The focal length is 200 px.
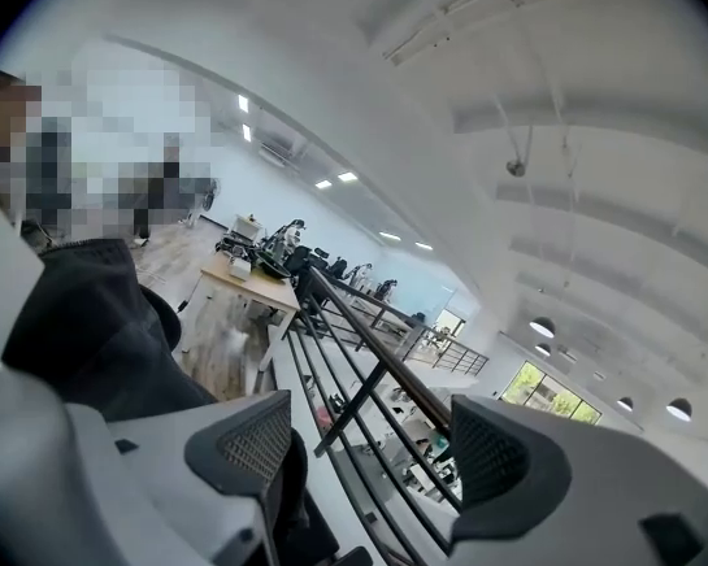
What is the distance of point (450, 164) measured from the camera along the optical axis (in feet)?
8.167

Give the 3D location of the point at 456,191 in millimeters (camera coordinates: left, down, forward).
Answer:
(-1592, -1472, 2745)

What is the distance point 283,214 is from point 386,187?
529.0 cm

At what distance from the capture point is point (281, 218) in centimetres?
659.5

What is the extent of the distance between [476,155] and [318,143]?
7.486 ft

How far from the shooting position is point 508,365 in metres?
4.896

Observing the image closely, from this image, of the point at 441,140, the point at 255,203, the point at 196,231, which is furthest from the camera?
the point at 255,203

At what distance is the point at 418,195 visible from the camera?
2.506 m

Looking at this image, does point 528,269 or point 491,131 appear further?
point 528,269

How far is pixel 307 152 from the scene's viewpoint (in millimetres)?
5302

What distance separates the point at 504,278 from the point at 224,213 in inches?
346.02

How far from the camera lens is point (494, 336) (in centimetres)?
548.5

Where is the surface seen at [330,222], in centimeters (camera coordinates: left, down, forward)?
(85.2, -217.9, 698.9)

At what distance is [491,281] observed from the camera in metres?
4.259

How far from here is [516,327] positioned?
189.10 inches

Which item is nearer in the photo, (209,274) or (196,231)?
(209,274)

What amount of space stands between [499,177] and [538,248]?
189.1 centimetres
